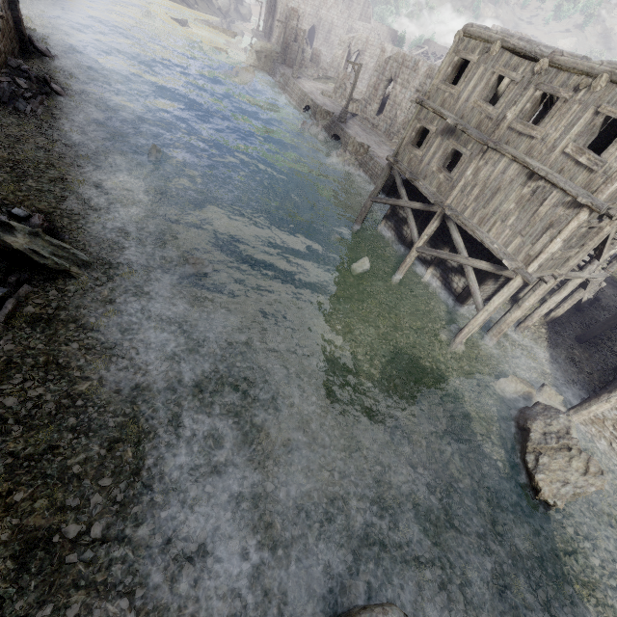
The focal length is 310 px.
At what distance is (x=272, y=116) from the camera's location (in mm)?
31828

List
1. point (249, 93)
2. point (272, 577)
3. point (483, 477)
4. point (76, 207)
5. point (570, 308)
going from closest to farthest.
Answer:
1. point (272, 577)
2. point (483, 477)
3. point (76, 207)
4. point (570, 308)
5. point (249, 93)

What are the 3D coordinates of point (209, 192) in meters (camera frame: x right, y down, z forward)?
(-5.76, -6.77, 17.98)

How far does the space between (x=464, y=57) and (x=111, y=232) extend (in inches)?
642

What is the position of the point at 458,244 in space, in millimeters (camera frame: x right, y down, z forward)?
(6701, -2866, 13789)

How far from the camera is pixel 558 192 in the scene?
34.0ft

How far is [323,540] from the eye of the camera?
24.7 ft

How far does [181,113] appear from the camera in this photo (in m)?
25.3

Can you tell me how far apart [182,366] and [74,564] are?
190 inches

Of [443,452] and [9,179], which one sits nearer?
[443,452]

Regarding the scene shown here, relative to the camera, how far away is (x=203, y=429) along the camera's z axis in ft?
27.5

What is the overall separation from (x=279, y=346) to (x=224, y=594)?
22.5 ft

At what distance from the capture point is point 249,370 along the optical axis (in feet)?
33.7

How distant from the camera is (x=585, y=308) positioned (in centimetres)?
1789

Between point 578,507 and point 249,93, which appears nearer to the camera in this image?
point 578,507

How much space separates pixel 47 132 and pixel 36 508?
1791cm

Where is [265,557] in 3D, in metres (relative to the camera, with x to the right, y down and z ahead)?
(-0.96, 5.60, 6.93)

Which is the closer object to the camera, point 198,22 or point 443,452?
point 443,452

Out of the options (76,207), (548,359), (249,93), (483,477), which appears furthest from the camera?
(249,93)

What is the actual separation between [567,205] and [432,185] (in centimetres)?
573

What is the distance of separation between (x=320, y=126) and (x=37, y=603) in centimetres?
3591

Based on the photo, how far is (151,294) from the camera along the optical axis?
1100 cm

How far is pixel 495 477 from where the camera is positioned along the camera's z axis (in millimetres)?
10156
